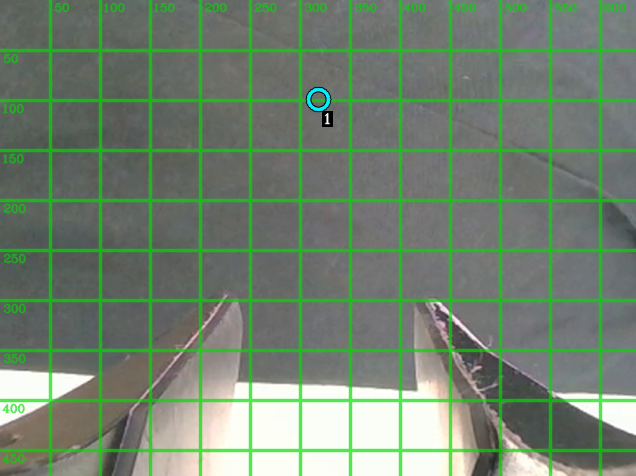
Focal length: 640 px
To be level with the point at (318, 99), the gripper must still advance 11 centimetres.
